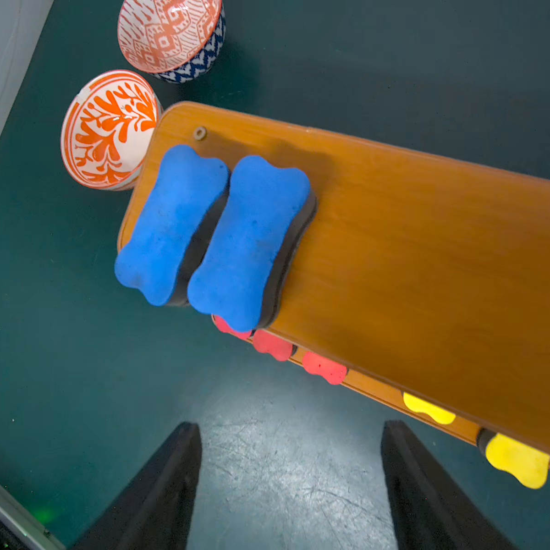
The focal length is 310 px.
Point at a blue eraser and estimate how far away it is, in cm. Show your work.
Location: (162, 255)
Edge pixels: (144, 295), (205, 158)
Apparent size = √((205 - 144)² + (295 - 158)²) = 150 px
True size ≈ 6.6 cm
Distance from the camera = focal length · true size / apparent size = 310 · 6.6 / 150 = 13.6 cm
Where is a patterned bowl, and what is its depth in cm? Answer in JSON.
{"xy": [113, 115], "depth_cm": 33.5}
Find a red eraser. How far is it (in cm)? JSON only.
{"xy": [262, 346], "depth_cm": 26.7}
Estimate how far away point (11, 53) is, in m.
0.427
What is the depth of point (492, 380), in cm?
12.3
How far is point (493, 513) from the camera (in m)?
0.234
